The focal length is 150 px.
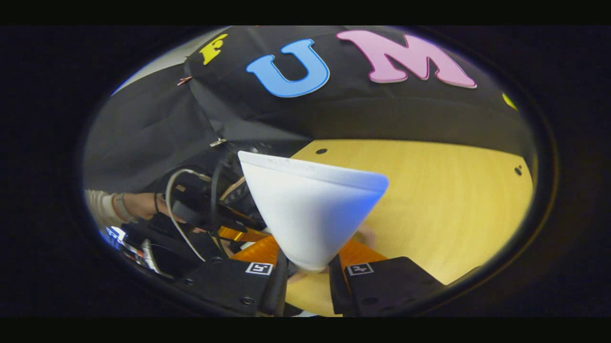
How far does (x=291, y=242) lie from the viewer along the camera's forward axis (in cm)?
7.6

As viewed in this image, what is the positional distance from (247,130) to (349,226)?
26.83 inches

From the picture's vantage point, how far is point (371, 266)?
2.66 inches

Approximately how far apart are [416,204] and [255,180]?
35.3 centimetres

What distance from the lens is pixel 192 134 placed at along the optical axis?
530mm

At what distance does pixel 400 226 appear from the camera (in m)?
0.24

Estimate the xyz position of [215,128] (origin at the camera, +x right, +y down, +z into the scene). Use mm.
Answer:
(-442, -302, 550)

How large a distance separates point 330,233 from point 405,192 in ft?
1.11

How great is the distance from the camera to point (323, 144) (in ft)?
2.17

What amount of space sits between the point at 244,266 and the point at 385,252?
265mm

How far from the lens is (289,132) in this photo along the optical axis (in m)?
0.64

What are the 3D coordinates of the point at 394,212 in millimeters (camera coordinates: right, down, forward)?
(204, 78, 278)

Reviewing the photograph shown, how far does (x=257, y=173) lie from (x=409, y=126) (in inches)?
21.79

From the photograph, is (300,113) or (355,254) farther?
(300,113)

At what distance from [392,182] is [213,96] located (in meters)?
0.83

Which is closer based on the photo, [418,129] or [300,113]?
[418,129]

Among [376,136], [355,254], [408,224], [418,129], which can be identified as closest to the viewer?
[355,254]

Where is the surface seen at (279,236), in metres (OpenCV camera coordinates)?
(-0.015, 0.035, 0.077)

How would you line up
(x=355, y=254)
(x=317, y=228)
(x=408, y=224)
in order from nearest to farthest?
(x=317, y=228) < (x=355, y=254) < (x=408, y=224)

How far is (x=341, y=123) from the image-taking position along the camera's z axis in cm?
53.7

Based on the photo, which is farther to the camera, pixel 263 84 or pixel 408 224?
pixel 263 84

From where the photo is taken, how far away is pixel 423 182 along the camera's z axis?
29.2 centimetres

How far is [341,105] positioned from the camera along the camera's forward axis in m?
0.46
